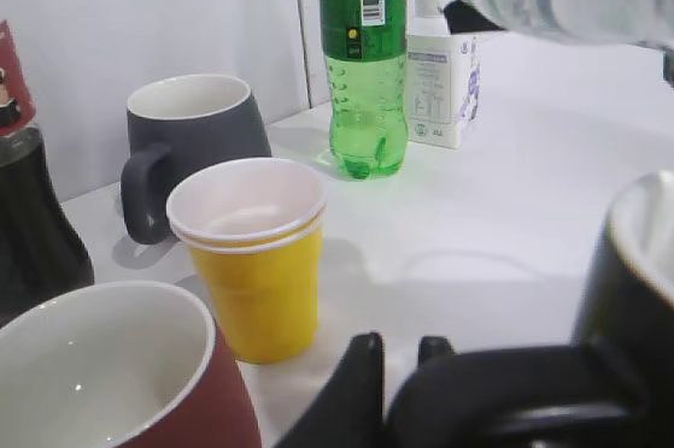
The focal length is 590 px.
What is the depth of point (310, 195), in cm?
28.6
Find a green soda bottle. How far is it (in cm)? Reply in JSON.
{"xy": [361, 58], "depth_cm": 40.3}
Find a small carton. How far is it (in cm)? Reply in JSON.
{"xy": [441, 65], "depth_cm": 46.4}
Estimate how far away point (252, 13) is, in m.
0.507
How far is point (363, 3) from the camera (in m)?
0.381
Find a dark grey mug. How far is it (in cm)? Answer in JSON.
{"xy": [186, 143], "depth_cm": 34.9}
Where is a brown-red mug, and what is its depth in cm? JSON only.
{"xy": [107, 408], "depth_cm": 22.5}
